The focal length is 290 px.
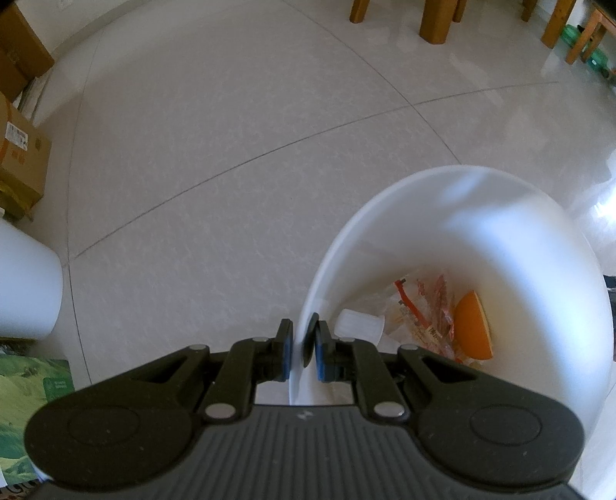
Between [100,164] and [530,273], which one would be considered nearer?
[530,273]

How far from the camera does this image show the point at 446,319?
9.23 inches

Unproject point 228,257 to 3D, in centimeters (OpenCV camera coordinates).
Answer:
(-10.8, -1.3, 39.0)

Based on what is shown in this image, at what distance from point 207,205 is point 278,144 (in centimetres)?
15.4

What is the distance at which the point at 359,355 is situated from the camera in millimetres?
90

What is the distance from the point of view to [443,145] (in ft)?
1.42

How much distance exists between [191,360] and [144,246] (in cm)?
38.8

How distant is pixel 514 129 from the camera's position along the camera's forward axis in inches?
17.66

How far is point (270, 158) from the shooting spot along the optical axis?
43.3 centimetres

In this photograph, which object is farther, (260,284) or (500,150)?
(500,150)

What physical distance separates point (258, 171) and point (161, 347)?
300mm

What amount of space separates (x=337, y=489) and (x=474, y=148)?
1.833 feet

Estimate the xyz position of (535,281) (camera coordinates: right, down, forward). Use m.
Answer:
(0.177, 0.012, 0.170)

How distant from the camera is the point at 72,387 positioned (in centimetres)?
33.6

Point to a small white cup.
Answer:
(360, 323)

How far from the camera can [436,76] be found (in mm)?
490

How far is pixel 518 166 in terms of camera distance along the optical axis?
1.384 ft

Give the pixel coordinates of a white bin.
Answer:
(481, 207)

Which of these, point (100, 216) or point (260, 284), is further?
point (100, 216)
